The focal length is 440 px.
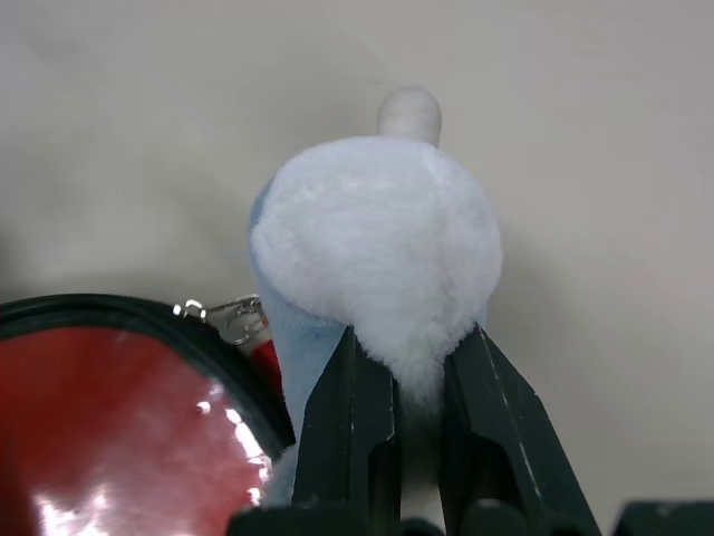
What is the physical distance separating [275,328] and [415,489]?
0.043 m

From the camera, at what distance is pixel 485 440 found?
60 mm

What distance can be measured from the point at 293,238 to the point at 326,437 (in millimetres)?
35

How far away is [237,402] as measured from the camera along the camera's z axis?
0.148 meters

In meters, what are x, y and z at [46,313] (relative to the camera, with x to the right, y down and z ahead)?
(-0.112, 0.017, 0.160)

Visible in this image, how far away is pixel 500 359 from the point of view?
69 mm

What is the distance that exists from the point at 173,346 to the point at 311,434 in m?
0.108

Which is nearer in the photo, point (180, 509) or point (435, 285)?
point (435, 285)

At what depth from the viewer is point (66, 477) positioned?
14.1cm

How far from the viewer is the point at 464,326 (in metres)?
0.071

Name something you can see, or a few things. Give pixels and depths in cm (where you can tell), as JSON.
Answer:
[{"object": "fluffy white-and-blue charm", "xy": [373, 233], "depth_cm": 7.4}, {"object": "small metal ring", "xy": [235, 317]}]

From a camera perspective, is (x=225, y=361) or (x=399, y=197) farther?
(x=225, y=361)

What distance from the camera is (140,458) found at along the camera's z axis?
143 millimetres

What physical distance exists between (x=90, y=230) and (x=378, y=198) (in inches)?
5.78

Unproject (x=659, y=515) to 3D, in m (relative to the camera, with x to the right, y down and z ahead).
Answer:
(0.036, 0.029, 0.051)

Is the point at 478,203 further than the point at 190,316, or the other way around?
the point at 190,316

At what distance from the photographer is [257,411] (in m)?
0.147

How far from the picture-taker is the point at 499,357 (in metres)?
0.069
